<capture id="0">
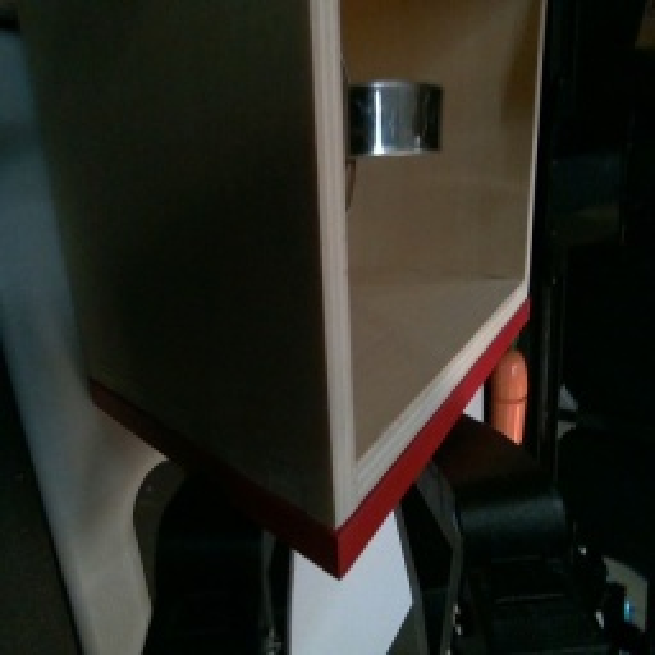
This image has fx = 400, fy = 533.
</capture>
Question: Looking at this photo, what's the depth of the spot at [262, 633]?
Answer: The distance between the camera and the spot at [262, 633] comes out to 0.073 m.

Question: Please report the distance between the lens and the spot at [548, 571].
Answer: From where the picture was taken, the spot at [548, 571] is about 0.070 m away.

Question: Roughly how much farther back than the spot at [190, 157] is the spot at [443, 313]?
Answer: The spot at [443, 313] sits deeper in the scene than the spot at [190, 157], by 0.037 m.

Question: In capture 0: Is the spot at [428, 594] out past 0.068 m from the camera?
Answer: Yes

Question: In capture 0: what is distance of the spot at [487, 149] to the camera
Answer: The distance from the camera to the spot at [487, 149] is 0.105 m.

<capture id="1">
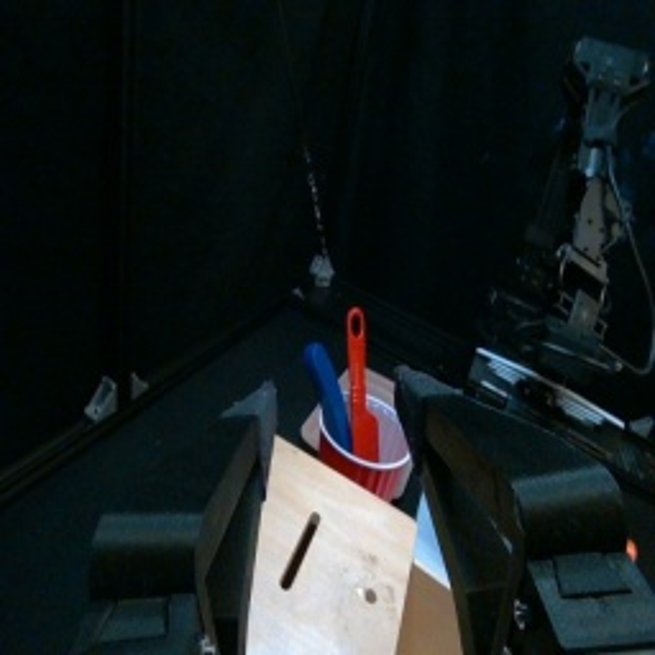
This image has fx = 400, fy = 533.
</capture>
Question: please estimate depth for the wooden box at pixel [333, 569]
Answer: From the lens, the wooden box at pixel [333, 569] is about 0.255 m away.

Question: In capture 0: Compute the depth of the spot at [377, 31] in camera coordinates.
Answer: From the lens, the spot at [377, 31] is about 0.116 m away.

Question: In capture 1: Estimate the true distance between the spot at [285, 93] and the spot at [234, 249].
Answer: The spot at [285, 93] and the spot at [234, 249] sit about 0.204 m from each other.

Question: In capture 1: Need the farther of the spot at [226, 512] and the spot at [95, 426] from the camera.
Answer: Of the pair the spot at [226, 512] and the spot at [95, 426], the one farther out is the spot at [95, 426].

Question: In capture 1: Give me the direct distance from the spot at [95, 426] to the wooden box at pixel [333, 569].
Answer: Going straight from the spot at [95, 426] to the wooden box at pixel [333, 569] covers 0.303 m.

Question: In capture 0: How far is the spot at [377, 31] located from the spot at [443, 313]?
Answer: Between the spot at [377, 31] and the spot at [443, 313], the distance is 0.066 m.

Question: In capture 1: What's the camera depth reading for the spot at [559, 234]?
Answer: Measured from the camera, the spot at [559, 234] is 0.581 m away.

